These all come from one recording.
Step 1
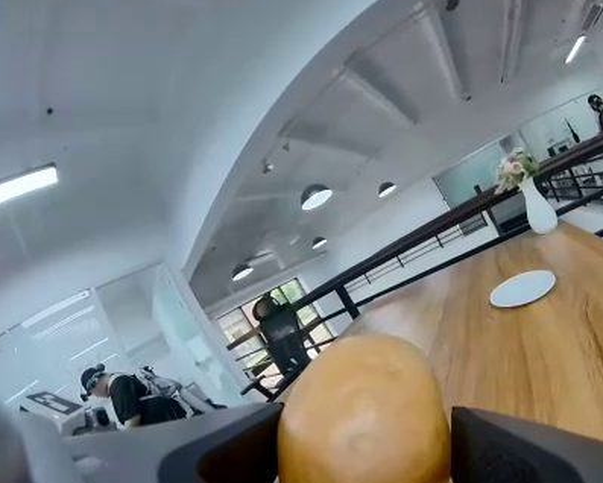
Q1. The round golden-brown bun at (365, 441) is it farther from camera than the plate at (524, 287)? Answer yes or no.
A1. No.

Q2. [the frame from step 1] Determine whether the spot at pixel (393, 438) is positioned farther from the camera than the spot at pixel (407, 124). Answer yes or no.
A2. No.

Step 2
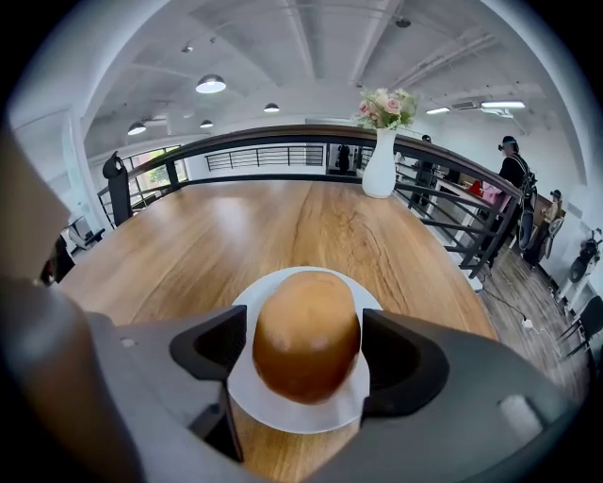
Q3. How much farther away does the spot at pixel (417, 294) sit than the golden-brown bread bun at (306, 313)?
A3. 7 centimeters.

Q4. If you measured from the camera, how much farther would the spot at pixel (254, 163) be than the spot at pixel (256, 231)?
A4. 495 centimeters.

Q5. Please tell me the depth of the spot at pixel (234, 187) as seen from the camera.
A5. 52 centimeters.

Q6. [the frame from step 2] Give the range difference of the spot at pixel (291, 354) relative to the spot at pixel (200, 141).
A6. -51 centimeters.

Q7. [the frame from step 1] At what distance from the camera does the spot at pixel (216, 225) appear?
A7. 261 centimeters.

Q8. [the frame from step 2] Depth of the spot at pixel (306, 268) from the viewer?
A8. 18 centimeters.

